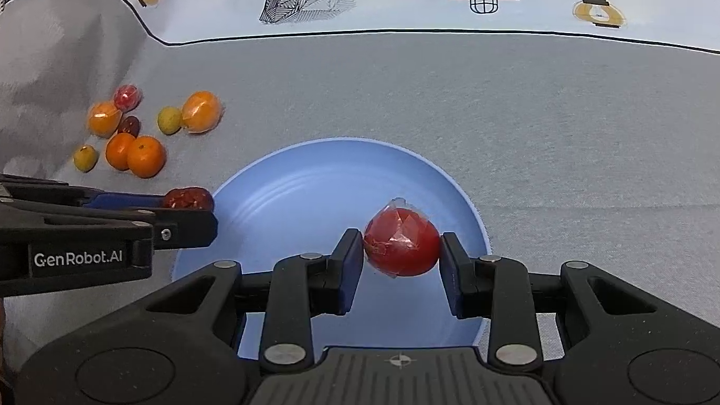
A gripper closing on the red fruit seen at (x=400, y=240) needs an opening of about 2.9 centimeters.
The image puts the orange seen at (x=147, y=155) at a depth of 29.7 centimeters.
Ranking the blue plate and the red fruit seen at (x=400, y=240) by depth, the farther comes out as the blue plate.
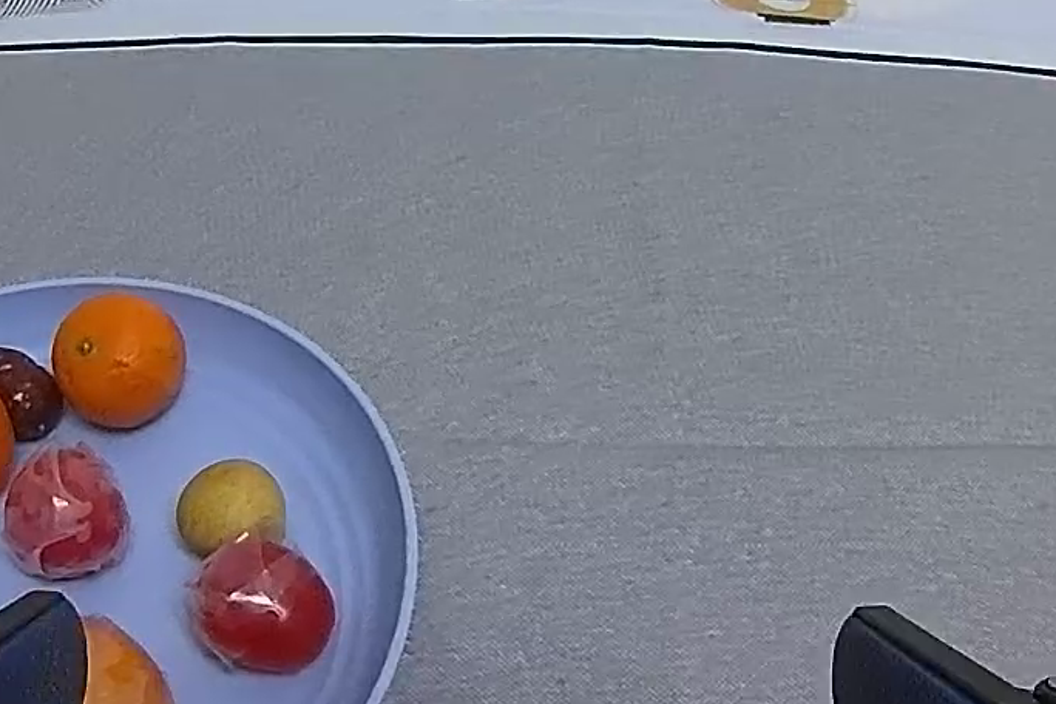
A gripper closing on the plastic-wrapped red fruit seen at (x=260, y=602) needs an opening of about 3.4 centimeters.
The image puts the yellowish fruit seen at (x=235, y=499) at a depth of 28.1 centimeters.
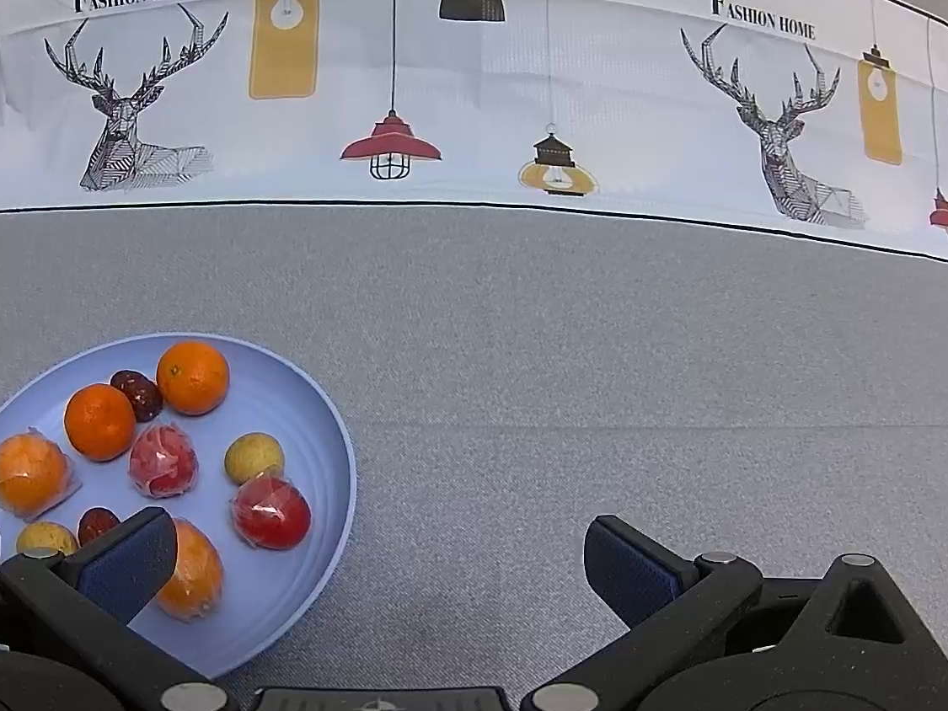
The image puts the grey cloth seen at (x=787, y=403) at a depth of 32.0 centimeters.
